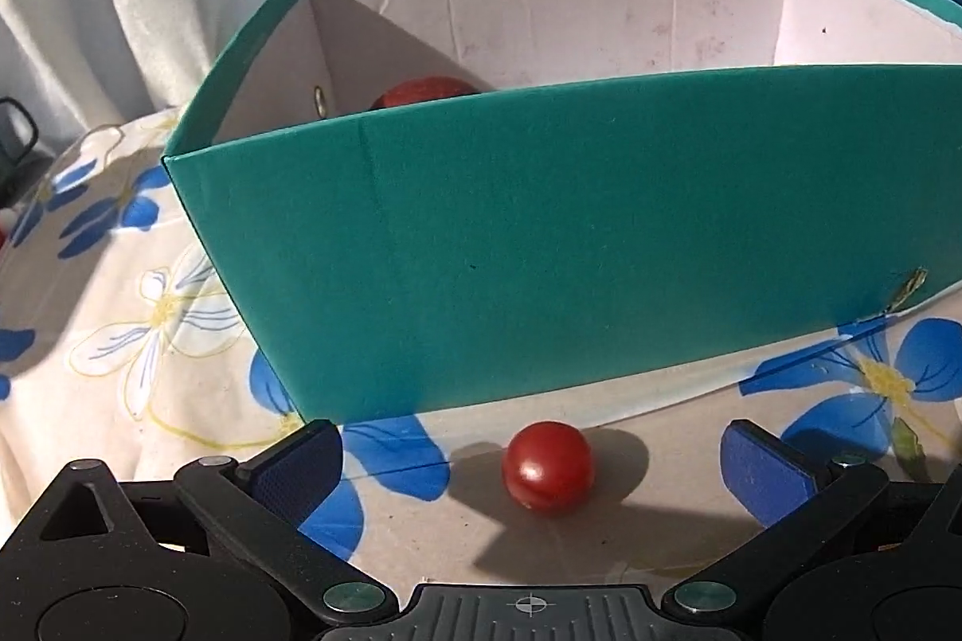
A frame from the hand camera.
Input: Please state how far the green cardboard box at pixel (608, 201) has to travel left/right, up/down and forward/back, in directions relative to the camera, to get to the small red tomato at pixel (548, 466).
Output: 1.4 cm to the left, then 7.0 cm down, then 1.2 cm forward
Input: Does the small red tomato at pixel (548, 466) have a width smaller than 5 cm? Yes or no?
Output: yes
